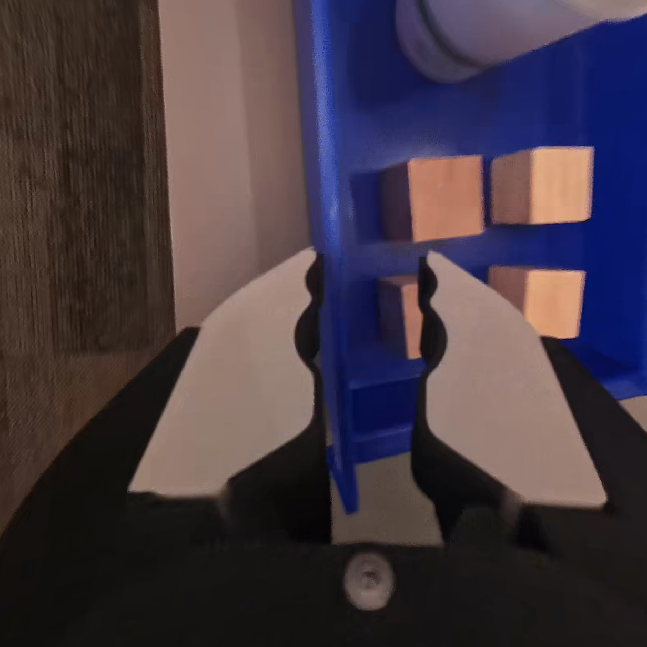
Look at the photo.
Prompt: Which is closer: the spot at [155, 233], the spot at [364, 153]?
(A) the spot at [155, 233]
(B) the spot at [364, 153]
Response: (B)

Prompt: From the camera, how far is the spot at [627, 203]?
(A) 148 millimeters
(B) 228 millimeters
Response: (B)

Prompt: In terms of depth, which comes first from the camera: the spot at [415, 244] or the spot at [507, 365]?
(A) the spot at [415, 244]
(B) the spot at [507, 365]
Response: (B)

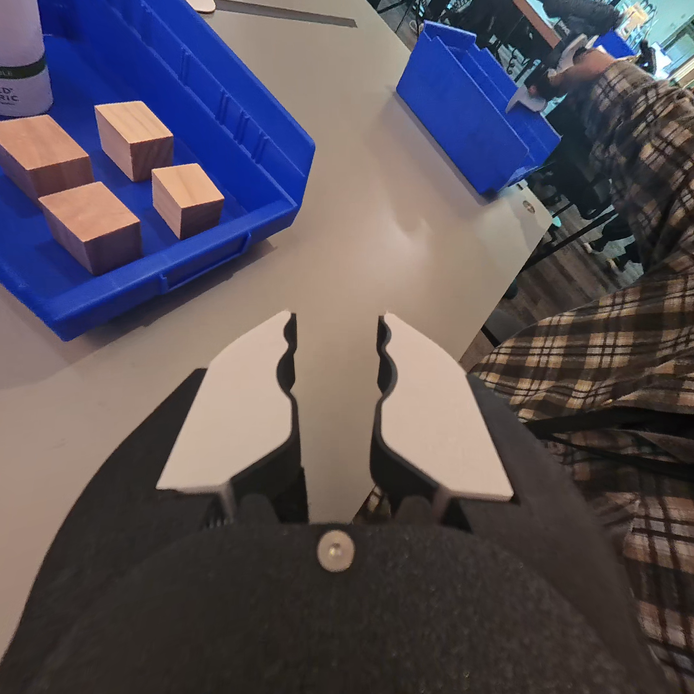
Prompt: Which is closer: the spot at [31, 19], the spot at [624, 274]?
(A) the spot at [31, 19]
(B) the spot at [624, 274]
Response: (A)

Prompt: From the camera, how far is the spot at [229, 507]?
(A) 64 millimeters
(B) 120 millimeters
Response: (A)

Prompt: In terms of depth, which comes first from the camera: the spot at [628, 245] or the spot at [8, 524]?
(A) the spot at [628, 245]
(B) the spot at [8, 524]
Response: (B)

